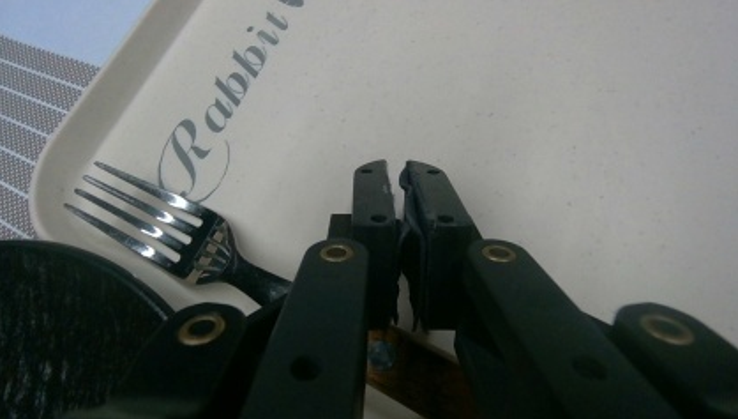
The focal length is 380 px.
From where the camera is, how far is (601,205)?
0.332ft

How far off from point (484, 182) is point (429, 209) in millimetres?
34

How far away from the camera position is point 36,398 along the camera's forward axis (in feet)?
0.346

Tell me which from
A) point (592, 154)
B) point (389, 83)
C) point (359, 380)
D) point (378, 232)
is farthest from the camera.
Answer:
point (389, 83)

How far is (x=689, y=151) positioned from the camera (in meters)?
0.101

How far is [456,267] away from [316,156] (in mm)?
65

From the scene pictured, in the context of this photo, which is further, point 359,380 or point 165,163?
point 165,163

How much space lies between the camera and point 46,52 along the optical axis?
188 mm

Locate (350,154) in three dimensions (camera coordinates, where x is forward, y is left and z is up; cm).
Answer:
(12.4, 0.6, 1.8)

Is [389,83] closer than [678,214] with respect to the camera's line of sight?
No

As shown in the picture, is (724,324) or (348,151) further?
(348,151)

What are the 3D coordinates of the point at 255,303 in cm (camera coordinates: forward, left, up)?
(11.0, 3.3, -2.7)

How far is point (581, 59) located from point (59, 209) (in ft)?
0.601

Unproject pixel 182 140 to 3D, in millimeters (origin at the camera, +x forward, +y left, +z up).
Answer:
(143, 70, 26)

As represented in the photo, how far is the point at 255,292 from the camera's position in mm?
113

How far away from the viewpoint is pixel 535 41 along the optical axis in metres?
0.124

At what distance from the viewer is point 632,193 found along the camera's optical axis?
10.0cm

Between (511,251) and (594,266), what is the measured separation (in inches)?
1.40

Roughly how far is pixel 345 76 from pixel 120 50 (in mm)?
93

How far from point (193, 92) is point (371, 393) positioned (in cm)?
12.9

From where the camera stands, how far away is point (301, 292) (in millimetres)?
66

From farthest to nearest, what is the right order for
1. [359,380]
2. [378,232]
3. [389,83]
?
[389,83] > [378,232] > [359,380]

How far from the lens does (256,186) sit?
0.420ft
